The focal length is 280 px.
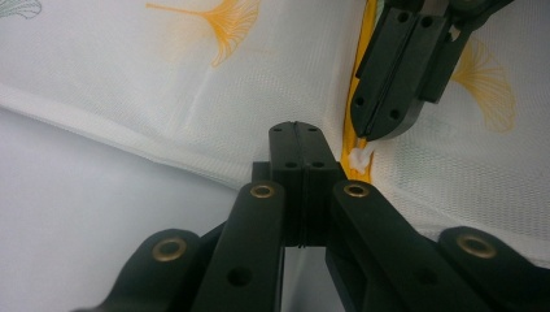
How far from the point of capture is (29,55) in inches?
5.08

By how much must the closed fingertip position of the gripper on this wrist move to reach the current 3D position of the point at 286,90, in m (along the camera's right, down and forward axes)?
(-0.005, -0.030, 0.009)

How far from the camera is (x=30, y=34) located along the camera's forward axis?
0.439 feet

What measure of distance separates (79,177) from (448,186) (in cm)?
14.0

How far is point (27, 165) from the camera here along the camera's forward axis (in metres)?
0.111

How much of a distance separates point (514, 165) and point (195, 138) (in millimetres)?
123

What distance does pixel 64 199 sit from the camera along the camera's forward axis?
106 millimetres

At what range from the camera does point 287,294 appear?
0.300 feet

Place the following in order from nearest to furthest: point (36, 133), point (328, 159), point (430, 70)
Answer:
point (328, 159)
point (430, 70)
point (36, 133)

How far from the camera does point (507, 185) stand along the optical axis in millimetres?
102

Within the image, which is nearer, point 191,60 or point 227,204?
point 227,204

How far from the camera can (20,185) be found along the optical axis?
0.355 feet

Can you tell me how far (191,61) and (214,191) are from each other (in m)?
0.062

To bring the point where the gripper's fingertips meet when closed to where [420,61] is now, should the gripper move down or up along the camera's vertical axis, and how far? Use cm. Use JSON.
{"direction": "up", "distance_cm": 3.1}

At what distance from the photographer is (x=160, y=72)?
4.93 inches

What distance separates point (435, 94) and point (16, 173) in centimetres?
15.7

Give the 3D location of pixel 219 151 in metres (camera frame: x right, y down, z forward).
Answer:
(-0.022, -0.002, 0.110)

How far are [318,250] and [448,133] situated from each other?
0.229 feet

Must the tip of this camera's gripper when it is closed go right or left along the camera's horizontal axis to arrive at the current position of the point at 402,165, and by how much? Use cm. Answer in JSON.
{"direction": "right", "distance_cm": 3.9}

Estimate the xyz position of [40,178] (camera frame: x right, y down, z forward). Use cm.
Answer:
(-9.2, 0.9, 10.9)

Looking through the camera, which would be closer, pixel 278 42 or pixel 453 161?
pixel 453 161

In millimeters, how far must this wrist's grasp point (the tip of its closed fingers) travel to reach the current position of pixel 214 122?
38

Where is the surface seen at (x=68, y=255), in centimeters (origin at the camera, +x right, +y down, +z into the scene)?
(-7.2, 3.5, 9.7)

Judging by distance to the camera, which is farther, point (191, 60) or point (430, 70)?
point (191, 60)

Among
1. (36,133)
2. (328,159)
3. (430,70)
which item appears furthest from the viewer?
(36,133)

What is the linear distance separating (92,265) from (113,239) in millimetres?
10

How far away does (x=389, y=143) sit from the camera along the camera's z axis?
0.110 metres
